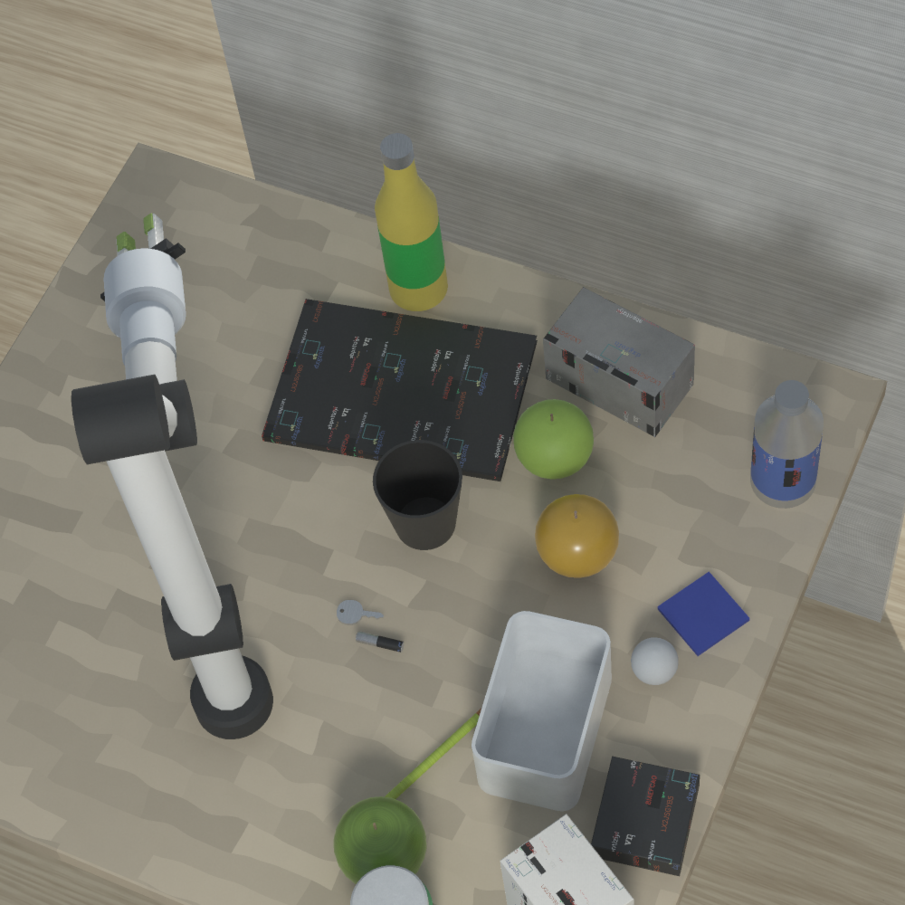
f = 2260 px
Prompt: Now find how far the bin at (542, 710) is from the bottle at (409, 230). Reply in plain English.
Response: The 3D distance between the bottle at (409, 230) and the bin at (542, 710) comes to 0.48m.

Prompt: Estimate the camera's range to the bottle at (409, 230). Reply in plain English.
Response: Along the camera's viewing axis, the bottle at (409, 230) is 2.16m out.

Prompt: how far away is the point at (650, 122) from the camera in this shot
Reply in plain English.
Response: Along the camera's viewing axis, the point at (650, 122) is 2.34m out.

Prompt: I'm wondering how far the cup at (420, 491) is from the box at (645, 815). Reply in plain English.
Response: As the crow flies, the box at (645, 815) to the cup at (420, 491) is 0.39m.

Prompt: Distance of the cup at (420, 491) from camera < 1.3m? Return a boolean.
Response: False

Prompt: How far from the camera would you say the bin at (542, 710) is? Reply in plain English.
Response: The bin at (542, 710) is at a depth of 2.04m.

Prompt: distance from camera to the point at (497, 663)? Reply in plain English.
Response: The camera is separated from the point at (497, 663) by 1.99m.

